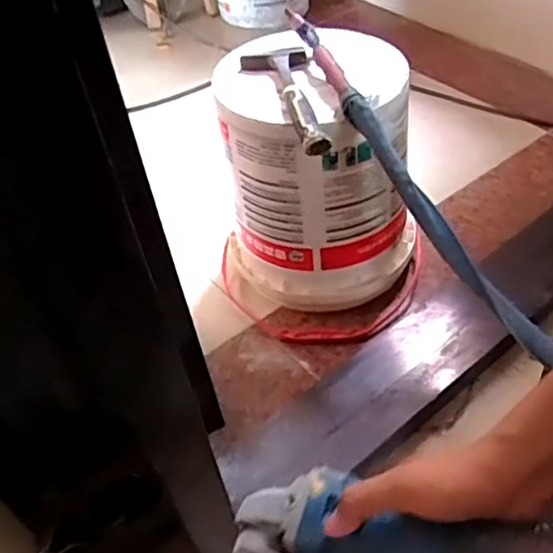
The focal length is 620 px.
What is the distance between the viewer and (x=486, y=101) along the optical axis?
54.51 inches

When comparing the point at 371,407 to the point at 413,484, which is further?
the point at 371,407

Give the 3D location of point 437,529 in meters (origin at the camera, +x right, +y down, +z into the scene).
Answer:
(0.106, 0.167, 0.397)

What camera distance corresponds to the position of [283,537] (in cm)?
45.3

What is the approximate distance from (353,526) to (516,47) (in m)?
1.594

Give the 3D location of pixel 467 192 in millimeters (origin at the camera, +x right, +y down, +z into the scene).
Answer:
(365, -160, 1158)

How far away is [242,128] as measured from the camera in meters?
0.833

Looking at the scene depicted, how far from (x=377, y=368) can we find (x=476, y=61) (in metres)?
0.920

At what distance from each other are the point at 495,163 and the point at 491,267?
1.256ft

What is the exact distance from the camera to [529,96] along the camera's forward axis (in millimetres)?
1334

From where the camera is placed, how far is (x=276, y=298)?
1.007 meters

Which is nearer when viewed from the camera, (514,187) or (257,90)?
(257,90)

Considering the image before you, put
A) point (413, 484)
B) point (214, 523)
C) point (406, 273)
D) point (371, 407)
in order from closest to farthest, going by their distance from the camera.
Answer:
point (413, 484) → point (214, 523) → point (371, 407) → point (406, 273)

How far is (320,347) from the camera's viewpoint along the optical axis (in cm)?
97.2

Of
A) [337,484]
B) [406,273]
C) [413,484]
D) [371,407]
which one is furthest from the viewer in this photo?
[406,273]

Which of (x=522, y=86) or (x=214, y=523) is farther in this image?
(x=522, y=86)

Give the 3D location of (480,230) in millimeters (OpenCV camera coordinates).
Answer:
(372, -84, 1102)

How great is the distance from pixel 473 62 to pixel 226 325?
0.904 m

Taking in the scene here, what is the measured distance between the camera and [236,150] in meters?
0.871

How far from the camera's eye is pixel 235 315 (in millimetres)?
1061

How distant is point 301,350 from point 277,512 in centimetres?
51.2

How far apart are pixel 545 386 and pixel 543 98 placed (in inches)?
44.40

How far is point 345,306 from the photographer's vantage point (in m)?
0.984
